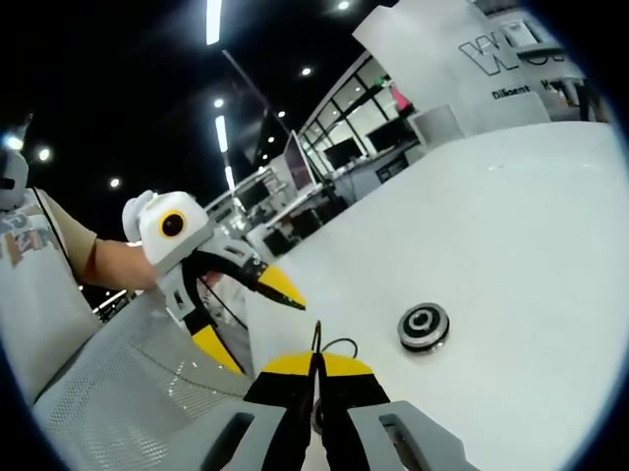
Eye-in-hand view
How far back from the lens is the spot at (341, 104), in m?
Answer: 2.654 m
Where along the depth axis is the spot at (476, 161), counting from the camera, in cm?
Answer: 37.8 cm
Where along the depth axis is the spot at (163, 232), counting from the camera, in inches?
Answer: 5.9 in
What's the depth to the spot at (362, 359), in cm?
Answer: 16.2 cm
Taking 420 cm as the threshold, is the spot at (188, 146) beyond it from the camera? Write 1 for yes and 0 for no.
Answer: 0
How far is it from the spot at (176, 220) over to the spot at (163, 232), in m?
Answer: 0.016 m
